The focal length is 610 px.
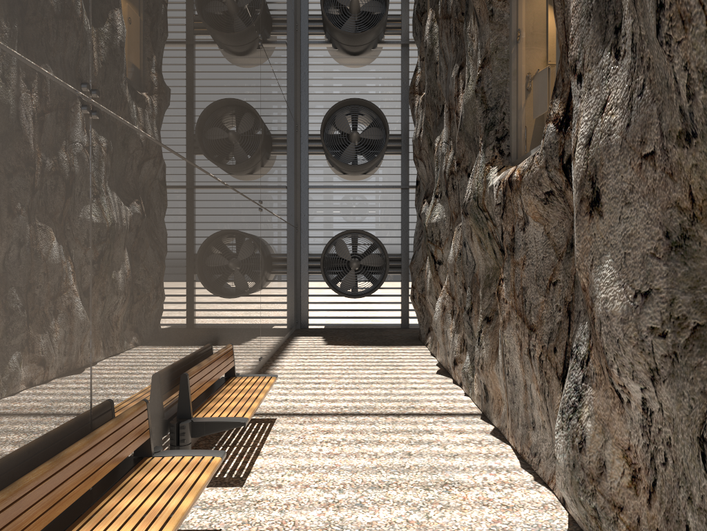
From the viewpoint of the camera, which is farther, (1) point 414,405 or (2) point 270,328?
(2) point 270,328

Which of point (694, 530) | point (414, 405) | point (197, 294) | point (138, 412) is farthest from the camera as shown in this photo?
point (414, 405)

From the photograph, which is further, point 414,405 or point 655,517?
point 414,405

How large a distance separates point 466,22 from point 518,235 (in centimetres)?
384

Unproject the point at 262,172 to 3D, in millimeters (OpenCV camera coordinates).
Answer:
(-1424, -1457, 9606)

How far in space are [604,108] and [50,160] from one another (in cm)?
282

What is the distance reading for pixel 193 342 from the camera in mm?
5463

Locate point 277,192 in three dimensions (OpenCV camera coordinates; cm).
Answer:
(-142, -136, 1142)

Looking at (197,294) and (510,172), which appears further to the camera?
(197,294)

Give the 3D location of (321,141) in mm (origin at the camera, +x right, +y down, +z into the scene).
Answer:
(-745, -2877, 14216)

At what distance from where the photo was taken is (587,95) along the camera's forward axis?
3.52 meters

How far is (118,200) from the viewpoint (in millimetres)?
3720

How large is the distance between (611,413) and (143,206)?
3.19 metres

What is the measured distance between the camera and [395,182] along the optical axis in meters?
15.7

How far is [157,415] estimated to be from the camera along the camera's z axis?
445cm

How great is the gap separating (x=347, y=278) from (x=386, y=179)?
9.65ft

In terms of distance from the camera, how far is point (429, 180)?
1205 cm

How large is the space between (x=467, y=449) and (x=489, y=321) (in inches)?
59.2

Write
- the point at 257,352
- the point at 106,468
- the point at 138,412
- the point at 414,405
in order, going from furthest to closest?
the point at 257,352 > the point at 414,405 > the point at 138,412 > the point at 106,468

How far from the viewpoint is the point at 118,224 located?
12.2 ft

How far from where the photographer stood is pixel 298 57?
15.5 meters

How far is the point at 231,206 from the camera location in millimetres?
7163

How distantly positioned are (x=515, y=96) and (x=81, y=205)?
4.27 m
